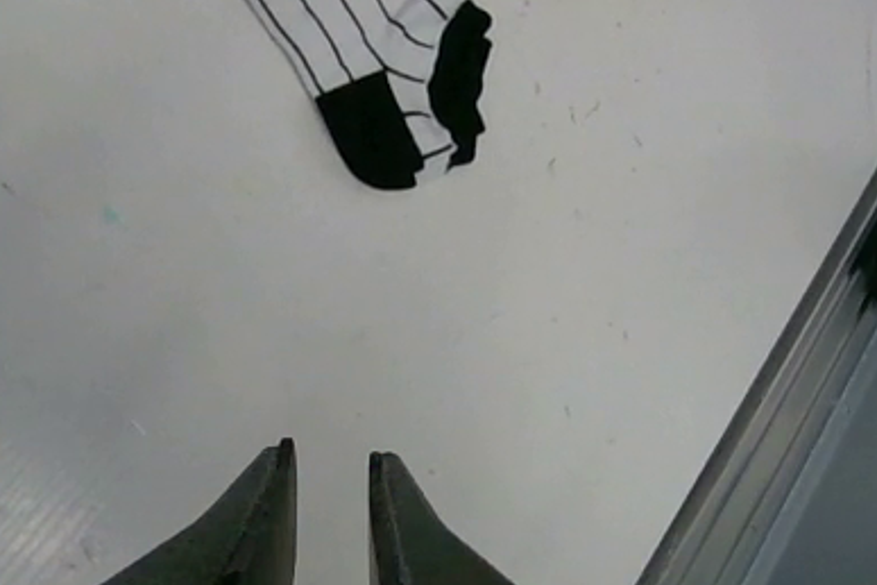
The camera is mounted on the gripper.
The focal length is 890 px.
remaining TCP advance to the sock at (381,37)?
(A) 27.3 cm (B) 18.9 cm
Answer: (A) 27.3 cm
